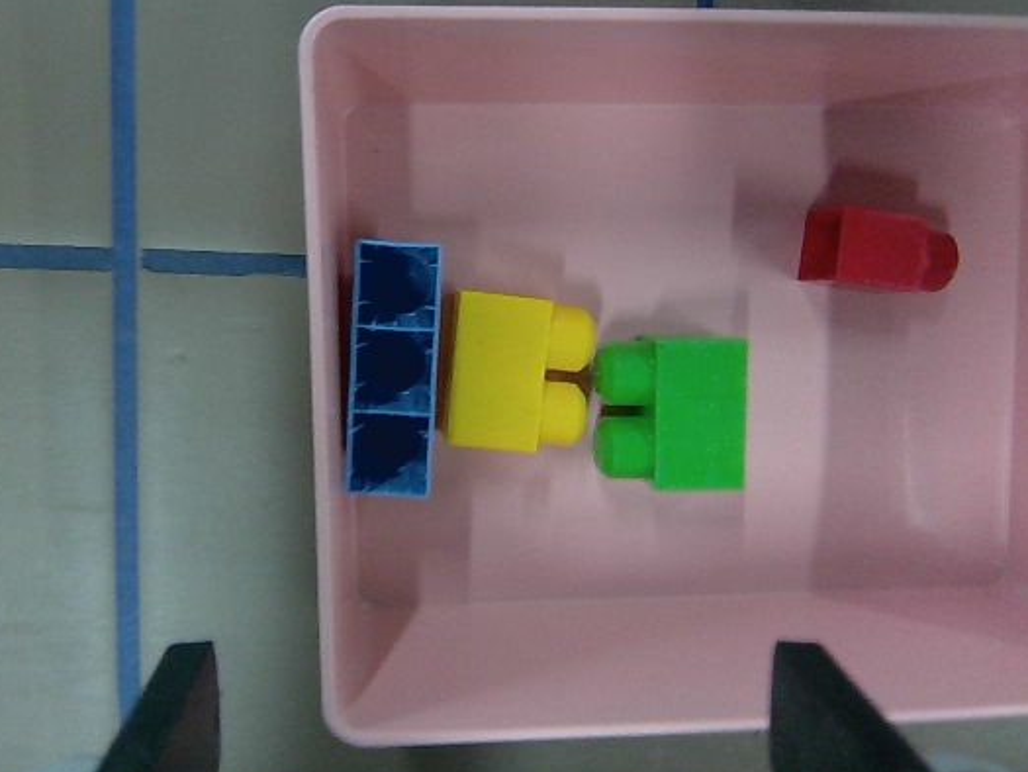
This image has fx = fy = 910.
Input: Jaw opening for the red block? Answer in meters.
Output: 0.034
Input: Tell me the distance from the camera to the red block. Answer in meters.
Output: 0.394
